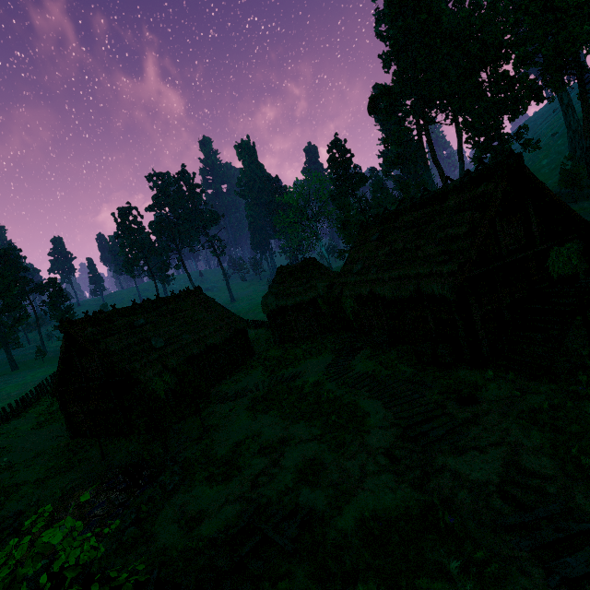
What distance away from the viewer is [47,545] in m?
2.26

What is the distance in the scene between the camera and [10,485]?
1567 centimetres

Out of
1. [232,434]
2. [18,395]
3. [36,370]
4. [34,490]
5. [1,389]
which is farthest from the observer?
[36,370]

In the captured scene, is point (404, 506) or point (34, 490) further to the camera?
point (34, 490)

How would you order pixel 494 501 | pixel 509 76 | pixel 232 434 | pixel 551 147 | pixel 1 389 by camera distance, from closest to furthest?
1. pixel 494 501
2. pixel 232 434
3. pixel 509 76
4. pixel 1 389
5. pixel 551 147

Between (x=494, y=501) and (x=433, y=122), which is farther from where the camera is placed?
(x=433, y=122)

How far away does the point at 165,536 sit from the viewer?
8516 millimetres

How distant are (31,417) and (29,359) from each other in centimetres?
5094

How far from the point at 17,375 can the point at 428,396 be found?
221ft

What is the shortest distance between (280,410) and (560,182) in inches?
1835

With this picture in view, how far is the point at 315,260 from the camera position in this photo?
28.5m

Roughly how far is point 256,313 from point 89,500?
38.9 metres

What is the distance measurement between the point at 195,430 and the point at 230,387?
15.8ft

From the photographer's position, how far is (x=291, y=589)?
18.5 ft

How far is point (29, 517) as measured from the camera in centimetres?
1295

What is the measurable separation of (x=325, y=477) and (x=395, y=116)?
46.1m

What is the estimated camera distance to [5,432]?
21.9 m

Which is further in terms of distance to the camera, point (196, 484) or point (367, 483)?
point (196, 484)

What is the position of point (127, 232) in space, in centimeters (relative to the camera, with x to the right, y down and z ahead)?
(-3846, -1430, 6781)

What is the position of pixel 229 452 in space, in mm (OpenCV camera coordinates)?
(-2659, 6340, 11898)

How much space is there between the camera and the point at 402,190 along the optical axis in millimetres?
47500

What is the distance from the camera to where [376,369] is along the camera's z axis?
1470 centimetres

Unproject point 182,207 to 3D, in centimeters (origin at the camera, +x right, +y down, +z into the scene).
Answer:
(-2843, -2211, 7488)
